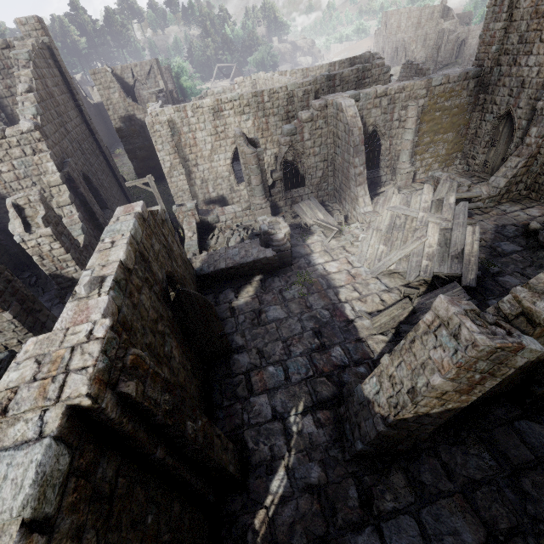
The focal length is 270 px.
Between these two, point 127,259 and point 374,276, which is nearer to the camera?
point 127,259

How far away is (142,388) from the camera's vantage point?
4.09 metres

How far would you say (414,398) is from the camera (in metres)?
5.78

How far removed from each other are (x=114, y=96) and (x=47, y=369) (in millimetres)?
31650

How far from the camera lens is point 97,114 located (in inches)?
1762

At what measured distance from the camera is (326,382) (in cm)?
905

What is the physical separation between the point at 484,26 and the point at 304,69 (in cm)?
1446

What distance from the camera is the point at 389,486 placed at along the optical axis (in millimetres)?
6793

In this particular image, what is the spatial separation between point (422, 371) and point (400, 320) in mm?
4987

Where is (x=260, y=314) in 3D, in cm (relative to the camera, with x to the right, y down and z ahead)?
(-50, 186, 1180)

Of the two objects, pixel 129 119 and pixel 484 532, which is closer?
pixel 484 532

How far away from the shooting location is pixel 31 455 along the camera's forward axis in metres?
2.67

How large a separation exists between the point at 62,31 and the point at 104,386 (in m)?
102

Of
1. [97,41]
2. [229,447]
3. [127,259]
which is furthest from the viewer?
[97,41]

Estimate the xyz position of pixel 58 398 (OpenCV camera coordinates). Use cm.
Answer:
(-248, 146, 315)

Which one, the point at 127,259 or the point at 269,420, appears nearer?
the point at 127,259

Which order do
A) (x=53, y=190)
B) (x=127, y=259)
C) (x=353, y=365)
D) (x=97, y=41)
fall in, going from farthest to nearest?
(x=97, y=41), (x=53, y=190), (x=353, y=365), (x=127, y=259)

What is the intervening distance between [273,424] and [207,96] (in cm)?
2716

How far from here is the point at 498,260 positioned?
1223 centimetres

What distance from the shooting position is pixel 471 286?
1052cm

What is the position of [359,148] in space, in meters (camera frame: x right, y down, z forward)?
(4.64, -6.53, 14.35)

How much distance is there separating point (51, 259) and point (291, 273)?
10.7 m

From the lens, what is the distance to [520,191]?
52.1ft
